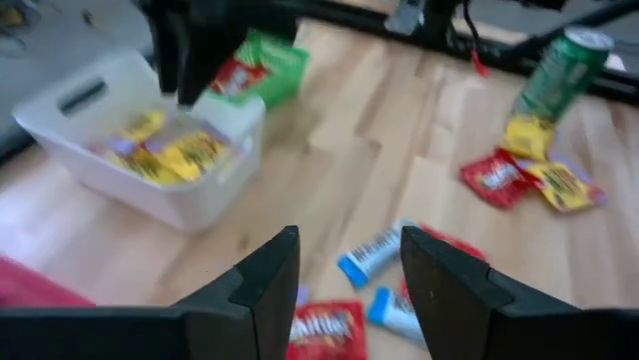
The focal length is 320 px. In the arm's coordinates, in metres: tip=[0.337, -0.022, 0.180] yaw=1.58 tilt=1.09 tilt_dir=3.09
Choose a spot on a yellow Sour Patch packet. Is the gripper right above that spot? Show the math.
Yellow Sour Patch packet: at (141, 163)
Going straight down, the gripper lands: below the image
Gap right in the image ~ -0.182 m
Gap up in the image ~ 0.181 m
Image right, in the arm's axes = (cos(yaw), sin(yaw)) = (cos(1.58), sin(1.58)) = (-0.009, 1.000)
Image up, in the arm's axes = (-sin(yaw), cos(yaw)) = (-1.000, -0.009)
Move = gap right * image right + gap up * image up = -0.182 * (-0.009, 1.000) + 0.181 * (-1.000, -0.009) = (-0.179, -0.184) m
Goal = tip + move = (0.337, -0.022) + (-0.179, -0.184) = (0.158, -0.206) m
Length of the move = sqrt((-0.179)**2 + (-0.184)**2) = 0.257 m
Lined up (within 0.02 m)? 0.257 >= 0.02, so no
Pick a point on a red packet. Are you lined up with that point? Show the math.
Red packet: at (493, 175)
Going straight down, the gripper lands: below the image
Gap right in the image ~ 0.209 m
Gap up in the image ~ 0.201 m
Image right, in the arm's axes = (cos(yaw), sin(yaw)) = (cos(1.58), sin(1.58)) = (-0.009, 1.000)
Image up, in the arm's axes = (-sin(yaw), cos(yaw)) = (-1.000, -0.009)
Move = gap right * image right + gap up * image up = 0.209 * (-0.009, 1.000) + 0.201 * (-1.000, -0.009) = (-0.203, 0.207) m
Goal = tip + move = (0.337, -0.022) + (-0.203, 0.207) = (0.134, 0.185) m
Length of the move = sqrt((-0.203)**2 + 0.207**2) = 0.290 m
Lined up (within 0.02 m)? 0.290 >= 0.02, so no
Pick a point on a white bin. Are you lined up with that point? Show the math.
White bin: at (85, 108)
Going straight down, the gripper lands: below the image
Gap right in the image ~ -0.250 m
Gap up in the image ~ 0.228 m
Image right, in the arm's axes = (cos(yaw), sin(yaw)) = (cos(1.58), sin(1.58)) = (-0.009, 1.000)
Image up, in the arm's axes = (-sin(yaw), cos(yaw)) = (-1.000, -0.009)
Move = gap right * image right + gap up * image up = -0.250 * (-0.009, 1.000) + 0.228 * (-1.000, -0.009) = (-0.226, -0.252) m
Goal = tip + move = (0.337, -0.022) + (-0.226, -0.252) = (0.111, -0.274) m
Length of the move = sqrt((-0.226)**2 + (-0.252)**2) = 0.338 m
Lined up (within 0.02 m)? 0.338 >= 0.02, so no
